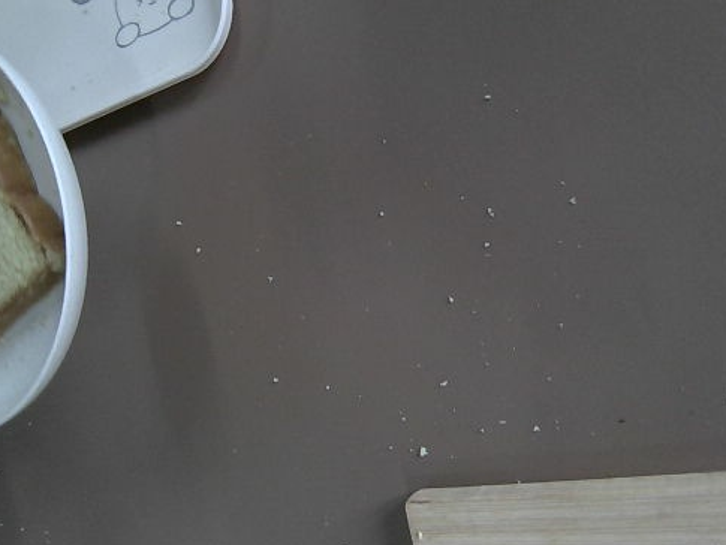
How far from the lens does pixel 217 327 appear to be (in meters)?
0.390

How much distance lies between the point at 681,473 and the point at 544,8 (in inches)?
7.98

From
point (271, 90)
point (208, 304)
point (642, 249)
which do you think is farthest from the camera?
point (208, 304)

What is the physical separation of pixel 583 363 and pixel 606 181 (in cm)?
7.8

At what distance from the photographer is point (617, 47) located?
28.6 centimetres

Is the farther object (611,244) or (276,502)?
(276,502)

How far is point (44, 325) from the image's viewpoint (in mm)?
281

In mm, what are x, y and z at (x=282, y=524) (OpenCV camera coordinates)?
(-45, 139, 377)

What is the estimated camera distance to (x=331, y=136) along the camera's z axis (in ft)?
1.144

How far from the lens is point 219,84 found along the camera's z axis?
0.378 m

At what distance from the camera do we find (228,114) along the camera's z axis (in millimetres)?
376

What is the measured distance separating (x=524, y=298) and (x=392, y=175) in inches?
3.38

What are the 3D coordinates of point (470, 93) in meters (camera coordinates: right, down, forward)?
(0.048, -0.080, 0.315)

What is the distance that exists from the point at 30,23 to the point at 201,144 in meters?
0.157

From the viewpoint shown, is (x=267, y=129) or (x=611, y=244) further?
(x=267, y=129)

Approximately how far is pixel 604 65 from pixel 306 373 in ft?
0.669

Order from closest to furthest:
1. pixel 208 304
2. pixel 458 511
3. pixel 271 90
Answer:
pixel 458 511 → pixel 271 90 → pixel 208 304

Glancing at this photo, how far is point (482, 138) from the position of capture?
0.314 meters

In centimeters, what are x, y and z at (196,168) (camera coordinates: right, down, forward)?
(-9.3, -5.8, 38.9)

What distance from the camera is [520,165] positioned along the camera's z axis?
30.7 centimetres

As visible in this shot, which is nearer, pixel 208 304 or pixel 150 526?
pixel 208 304

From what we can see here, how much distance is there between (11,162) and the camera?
273 millimetres

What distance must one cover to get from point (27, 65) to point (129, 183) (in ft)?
0.369
